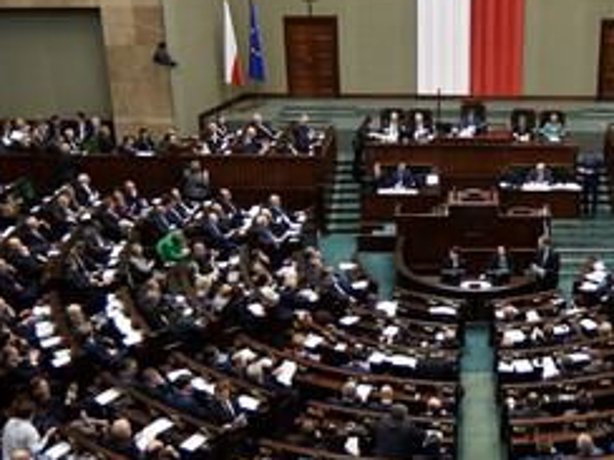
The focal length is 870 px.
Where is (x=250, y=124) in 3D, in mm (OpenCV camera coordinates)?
(-1170, -2321, 19619)

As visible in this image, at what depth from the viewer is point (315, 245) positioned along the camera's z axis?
16.1 m

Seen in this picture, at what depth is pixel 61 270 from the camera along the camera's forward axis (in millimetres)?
12982

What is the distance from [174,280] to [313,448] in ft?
16.5

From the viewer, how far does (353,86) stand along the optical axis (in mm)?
22325

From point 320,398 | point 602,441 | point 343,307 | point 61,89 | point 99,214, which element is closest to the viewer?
point 602,441

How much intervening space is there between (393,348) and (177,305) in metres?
2.95

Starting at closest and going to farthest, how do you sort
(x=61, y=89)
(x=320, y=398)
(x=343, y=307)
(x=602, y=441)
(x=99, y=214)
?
(x=602, y=441) < (x=320, y=398) < (x=343, y=307) < (x=99, y=214) < (x=61, y=89)

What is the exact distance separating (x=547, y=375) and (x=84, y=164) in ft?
34.9

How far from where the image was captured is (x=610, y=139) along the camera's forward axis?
17040mm

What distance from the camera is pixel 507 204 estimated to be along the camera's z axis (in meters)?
15.7

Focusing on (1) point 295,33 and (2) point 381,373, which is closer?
(2) point 381,373

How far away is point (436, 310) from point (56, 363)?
4.78 metres

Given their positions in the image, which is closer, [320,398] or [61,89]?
[320,398]

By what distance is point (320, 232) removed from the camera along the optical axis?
54.7 feet

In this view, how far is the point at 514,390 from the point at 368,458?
1952 millimetres

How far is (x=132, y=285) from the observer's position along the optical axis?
1290 centimetres

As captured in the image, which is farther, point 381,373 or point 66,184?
point 66,184

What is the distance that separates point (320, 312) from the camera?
12066 mm

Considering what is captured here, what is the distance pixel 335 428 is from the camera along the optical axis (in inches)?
357

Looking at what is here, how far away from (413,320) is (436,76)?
1132 cm

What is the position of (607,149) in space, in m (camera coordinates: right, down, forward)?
(6.25, -1.68, 17.40)

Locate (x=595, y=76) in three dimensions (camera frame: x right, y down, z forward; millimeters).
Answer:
(7263, -3901, 21116)
